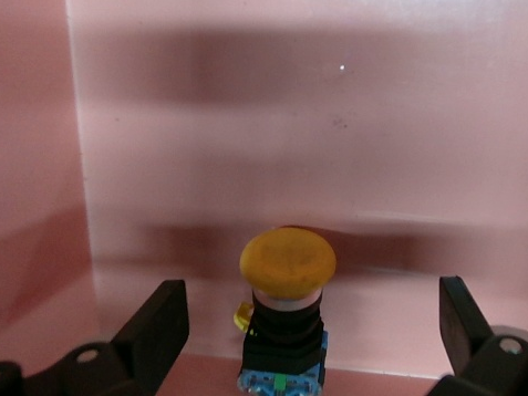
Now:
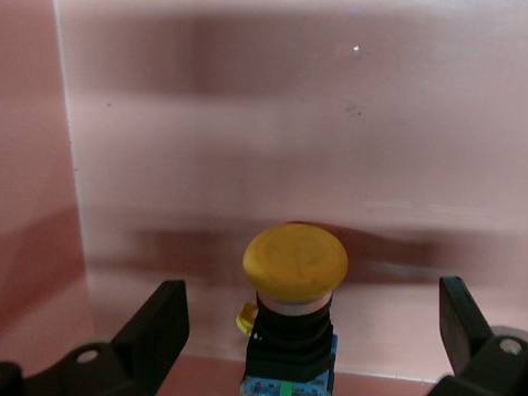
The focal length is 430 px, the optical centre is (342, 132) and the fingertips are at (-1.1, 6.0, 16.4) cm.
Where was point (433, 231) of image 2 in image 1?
[415, 231]
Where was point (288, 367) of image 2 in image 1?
[281, 360]
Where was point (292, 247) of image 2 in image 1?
[285, 248]
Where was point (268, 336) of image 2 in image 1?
[263, 332]
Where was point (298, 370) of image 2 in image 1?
[291, 362]
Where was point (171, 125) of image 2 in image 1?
[173, 133]
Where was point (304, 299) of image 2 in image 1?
[296, 295]
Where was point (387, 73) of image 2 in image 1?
[371, 90]
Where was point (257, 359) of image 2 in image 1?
[253, 353]
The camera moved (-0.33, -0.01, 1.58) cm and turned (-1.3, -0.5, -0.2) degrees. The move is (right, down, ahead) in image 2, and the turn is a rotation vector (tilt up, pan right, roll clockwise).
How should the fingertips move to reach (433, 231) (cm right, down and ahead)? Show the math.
Same point in image 1: (415, 231)
Lens distortion: small
With the camera's turn undone = (415, 231) rotated by (1.3, 0.5, 0.2) degrees = (418, 221)
Disparity in x = 418 - 433 = -15 px
Pixels from centre = 418 - 342 = 76 px
Depth = (focal length * move right - pixels from centre * move ahead) / disparity = (430 * (-0.33) - 76 * 1.58) / (-15) = (-141.9 - 120.08) / (-15) = -261.98 / (-15) = 17.5 cm
Right of the camera = (x - centre x) * depth / focal length = (433 - 342) * 17.5 / 430 = 3.7 cm
Down from the camera = (y - centre y) * depth / focal length = (231 - 132) * 17.5 / 430 = 4.0 cm
From the fingertips = (right, down, depth) - fingertips = (3.7, 4.0, 17.5) - (-1.1, 6.0, 16.4) = (4.8, -2.0, 1.1) cm
Between the fingers? maybe
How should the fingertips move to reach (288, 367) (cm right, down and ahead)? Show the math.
Same point in image 1: (281, 360)
Lens distortion: small
With the camera's turn undone = (281, 360) rotated by (1.3, 0.5, 0.2) degrees = (285, 347)
Disparity in y = 347 - 367 = -20 px
Pixels from centre = 347 - 132 = 215 px
Depth = (focal length * move down - pixels from centre * move ahead) / disparity = (430 * (-0.01) - 215 * 1.58) / (-20) = (-4.3 - 339.7) / (-20) = -344 / (-20) = 17.2 cm
Right of the camera = (x - centre x) * depth / focal length = (288 - 342) * 17.2 / 430 = -2.2 cm
Down from the camera = (y - centre y) * depth / focal length = (367 - 132) * 17.2 / 430 = 9.4 cm
From the fingertips = (right, down, depth) - fingertips = (-2.2, 9.4, 17.2) - (-1.1, 6.0, 16.4) = (-1.1, 3.4, 0.8) cm
Between the fingers? no
